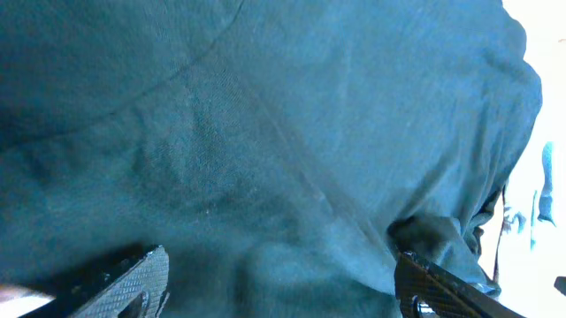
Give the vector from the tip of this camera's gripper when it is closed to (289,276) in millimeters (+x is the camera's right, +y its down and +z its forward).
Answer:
(4, 32, 66)

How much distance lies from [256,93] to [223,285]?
94 millimetres

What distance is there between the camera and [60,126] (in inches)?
3.58

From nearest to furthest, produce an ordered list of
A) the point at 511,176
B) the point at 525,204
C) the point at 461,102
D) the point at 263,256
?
the point at 263,256, the point at 461,102, the point at 511,176, the point at 525,204

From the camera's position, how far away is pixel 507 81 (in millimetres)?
418

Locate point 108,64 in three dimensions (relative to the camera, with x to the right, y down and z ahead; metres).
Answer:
(-0.061, -0.033, 0.099)

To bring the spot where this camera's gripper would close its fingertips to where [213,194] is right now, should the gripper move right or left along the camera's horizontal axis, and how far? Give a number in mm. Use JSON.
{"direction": "left", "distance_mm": 30}

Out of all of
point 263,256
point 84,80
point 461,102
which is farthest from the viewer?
point 461,102

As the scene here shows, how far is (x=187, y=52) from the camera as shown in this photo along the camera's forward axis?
0.117 m

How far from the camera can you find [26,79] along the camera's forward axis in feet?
0.278

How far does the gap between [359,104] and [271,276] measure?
0.408 ft

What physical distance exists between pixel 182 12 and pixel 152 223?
0.085 meters

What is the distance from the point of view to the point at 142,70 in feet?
0.348

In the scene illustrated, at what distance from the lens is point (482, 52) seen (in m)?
0.345

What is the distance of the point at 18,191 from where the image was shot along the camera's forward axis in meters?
0.086

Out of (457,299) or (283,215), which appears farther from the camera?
(283,215)

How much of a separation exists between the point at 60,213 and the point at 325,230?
0.126m

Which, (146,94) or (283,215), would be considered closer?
(146,94)

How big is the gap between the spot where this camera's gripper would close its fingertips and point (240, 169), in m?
0.053

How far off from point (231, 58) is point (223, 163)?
4.8 centimetres

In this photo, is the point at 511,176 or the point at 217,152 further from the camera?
the point at 511,176

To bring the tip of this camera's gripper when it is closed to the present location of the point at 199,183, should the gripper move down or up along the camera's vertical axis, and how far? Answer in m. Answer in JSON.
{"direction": "up", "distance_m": 0.024}

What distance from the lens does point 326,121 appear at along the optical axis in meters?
0.177

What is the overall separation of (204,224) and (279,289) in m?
0.062

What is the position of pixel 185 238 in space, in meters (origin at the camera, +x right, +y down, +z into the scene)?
(-0.042, 0.033, 0.122)

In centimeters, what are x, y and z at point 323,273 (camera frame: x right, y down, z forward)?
(2.4, 7.0, 17.7)

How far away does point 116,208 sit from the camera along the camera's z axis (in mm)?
103
